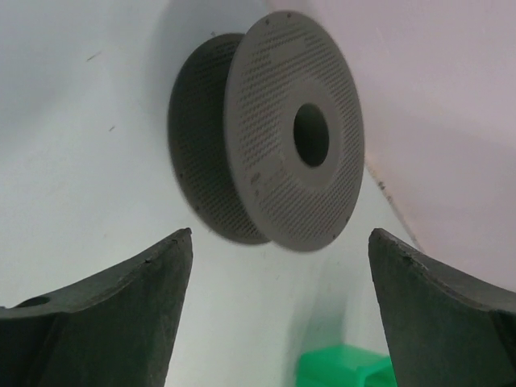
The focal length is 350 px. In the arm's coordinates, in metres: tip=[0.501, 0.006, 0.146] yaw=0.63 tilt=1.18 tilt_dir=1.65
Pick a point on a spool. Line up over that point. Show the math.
Spool: pixel (265, 132)
Going straight down, the gripper lands at: (125, 228)
Error right in the image ≈ 0.067 m
Error up in the image ≈ 0.066 m
Image right, in the arm's axes = (cos(yaw), sin(yaw)) = (cos(0.63), sin(0.63)) = (0.808, 0.589)
Image up, in the arm's axes = (-sin(yaw), cos(yaw)) = (-0.589, 0.808)
Move = error right · image right + error up · image up = 0.067 · (0.808, 0.589) + 0.066 · (-0.589, 0.808) = (0.015, 0.093) m
Goal = tip + move = (0.501, 0.006) + (0.015, 0.093) = (0.516, 0.099) m
Distance to move = √(0.015² + 0.093²) = 0.094 m
Lined up to begin with (within 0.02 m)? 0.094 ≥ 0.02, so no
